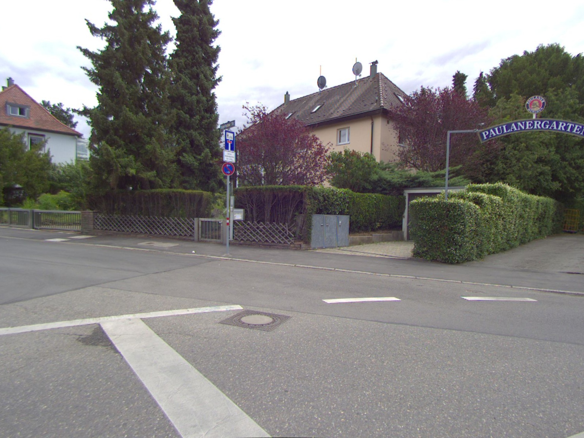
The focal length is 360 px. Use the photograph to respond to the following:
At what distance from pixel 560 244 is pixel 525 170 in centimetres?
517

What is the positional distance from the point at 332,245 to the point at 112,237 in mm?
9207

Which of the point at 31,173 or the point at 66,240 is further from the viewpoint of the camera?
the point at 31,173

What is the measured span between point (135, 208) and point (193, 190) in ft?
11.2

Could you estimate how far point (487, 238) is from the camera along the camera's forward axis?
13672mm

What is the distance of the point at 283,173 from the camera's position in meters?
18.8

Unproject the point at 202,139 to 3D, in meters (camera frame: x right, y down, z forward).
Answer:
(-4.48, -3.79, 17.82)

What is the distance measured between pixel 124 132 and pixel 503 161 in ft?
69.9

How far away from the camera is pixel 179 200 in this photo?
605 inches

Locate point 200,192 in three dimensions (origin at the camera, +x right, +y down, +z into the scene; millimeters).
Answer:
(-3753, -1029, 14687)

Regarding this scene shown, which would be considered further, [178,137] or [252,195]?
[178,137]

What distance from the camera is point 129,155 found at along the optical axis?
15550 millimetres

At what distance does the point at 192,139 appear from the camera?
1737 centimetres

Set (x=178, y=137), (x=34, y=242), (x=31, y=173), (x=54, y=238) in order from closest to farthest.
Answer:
(x=34, y=242) < (x=54, y=238) < (x=178, y=137) < (x=31, y=173)

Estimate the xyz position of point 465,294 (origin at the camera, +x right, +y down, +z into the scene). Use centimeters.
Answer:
(348, 145, 728)

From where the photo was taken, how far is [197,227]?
1456cm

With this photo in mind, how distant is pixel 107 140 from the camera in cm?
1510

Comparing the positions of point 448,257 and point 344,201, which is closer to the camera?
point 448,257

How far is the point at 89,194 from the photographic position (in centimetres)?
1736

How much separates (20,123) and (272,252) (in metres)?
30.6

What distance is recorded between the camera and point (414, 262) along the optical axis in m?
11.0

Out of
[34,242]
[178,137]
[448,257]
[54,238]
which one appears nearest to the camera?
[448,257]

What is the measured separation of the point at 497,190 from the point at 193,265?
12017mm
